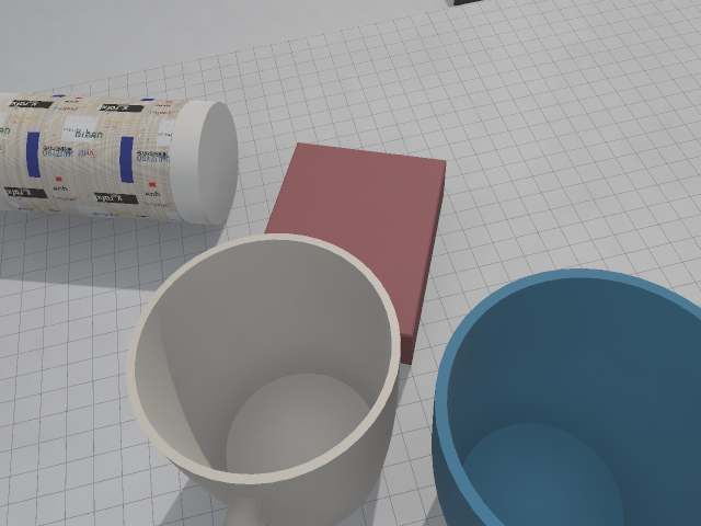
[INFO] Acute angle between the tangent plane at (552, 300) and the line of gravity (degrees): 1°
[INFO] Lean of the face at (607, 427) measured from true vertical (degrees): 11°
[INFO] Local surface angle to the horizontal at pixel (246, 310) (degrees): 87°
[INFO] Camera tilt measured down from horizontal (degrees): 56°
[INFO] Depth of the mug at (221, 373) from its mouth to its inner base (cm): 10.3 cm
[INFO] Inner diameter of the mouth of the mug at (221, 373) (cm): 8.5 cm
